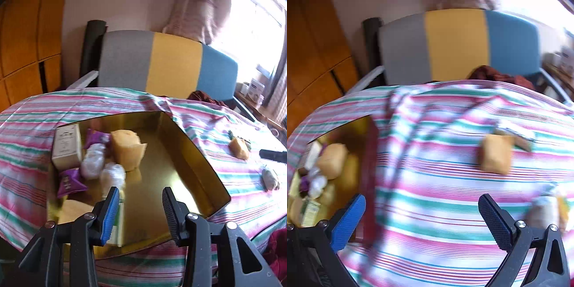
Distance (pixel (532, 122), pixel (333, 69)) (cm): 141.3
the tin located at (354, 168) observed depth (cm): 27.2
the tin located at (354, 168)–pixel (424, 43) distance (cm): 84.4
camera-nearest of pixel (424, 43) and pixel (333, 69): pixel (424, 43)
